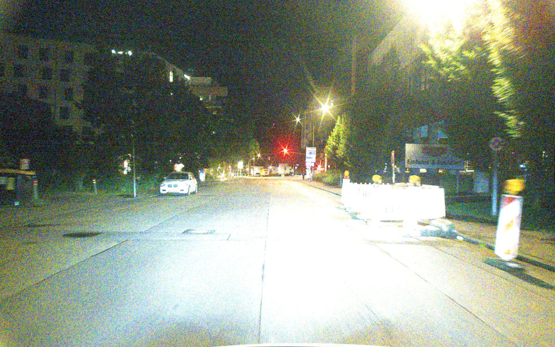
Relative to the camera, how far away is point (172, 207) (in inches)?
756

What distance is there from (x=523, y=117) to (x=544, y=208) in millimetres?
5809

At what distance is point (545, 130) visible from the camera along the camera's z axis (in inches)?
447

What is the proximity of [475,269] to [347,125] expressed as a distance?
38280 mm

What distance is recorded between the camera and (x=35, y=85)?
72.4 meters

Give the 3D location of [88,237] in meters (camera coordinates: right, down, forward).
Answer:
(-4.55, 1.50, 10.97)

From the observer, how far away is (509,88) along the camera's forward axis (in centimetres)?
1195

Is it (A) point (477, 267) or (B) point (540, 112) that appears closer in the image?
(A) point (477, 267)

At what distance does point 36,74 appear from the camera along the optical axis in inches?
2868

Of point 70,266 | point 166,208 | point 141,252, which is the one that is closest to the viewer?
point 70,266

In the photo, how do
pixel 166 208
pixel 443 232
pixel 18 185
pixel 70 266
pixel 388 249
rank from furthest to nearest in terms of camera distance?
pixel 166 208, pixel 18 185, pixel 443 232, pixel 388 249, pixel 70 266

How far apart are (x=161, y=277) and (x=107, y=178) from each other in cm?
2452

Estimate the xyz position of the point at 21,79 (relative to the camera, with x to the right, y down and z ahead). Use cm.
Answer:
(-4016, -1339, 7201)

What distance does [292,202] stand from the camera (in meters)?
23.9

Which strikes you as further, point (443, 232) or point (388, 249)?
point (443, 232)

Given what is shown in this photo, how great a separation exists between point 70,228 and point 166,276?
6470 millimetres

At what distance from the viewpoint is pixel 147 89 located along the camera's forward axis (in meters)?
34.3

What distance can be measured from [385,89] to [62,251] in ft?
105

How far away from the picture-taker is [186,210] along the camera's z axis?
18167mm

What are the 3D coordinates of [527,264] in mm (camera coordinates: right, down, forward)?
(4310, 1574, 8210)

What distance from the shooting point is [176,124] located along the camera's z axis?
34.2m

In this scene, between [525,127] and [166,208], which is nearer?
[525,127]

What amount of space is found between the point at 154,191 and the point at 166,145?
16.8 feet
